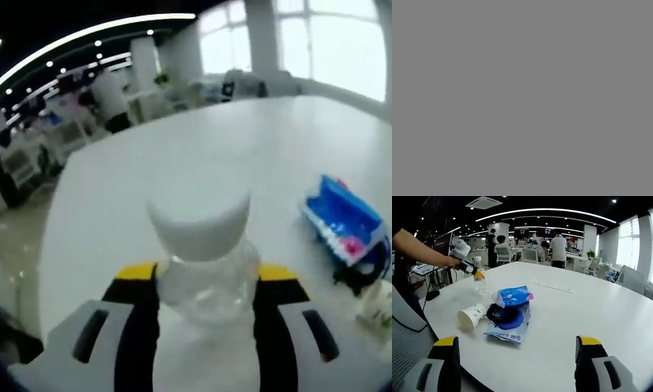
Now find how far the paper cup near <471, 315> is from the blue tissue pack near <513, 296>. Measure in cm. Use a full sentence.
The blue tissue pack near <513, 296> and the paper cup near <471, 315> are 15.9 centimetres apart.
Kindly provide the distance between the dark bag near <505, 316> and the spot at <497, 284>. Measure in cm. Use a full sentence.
Going straight from the dark bag near <505, 316> to the spot at <497, 284> covers 33.7 centimetres.
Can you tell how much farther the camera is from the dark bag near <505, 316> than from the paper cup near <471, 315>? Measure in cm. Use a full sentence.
The dark bag near <505, 316> is farther from the camera than the paper cup near <471, 315> by 6.2 centimetres.
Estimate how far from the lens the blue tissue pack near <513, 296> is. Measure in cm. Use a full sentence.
The distance between the camera and the blue tissue pack near <513, 296> comes out to 36.3 centimetres.
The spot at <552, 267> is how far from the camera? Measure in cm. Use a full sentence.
Looking through the camera, the spot at <552, 267> is about 110.6 centimetres away.
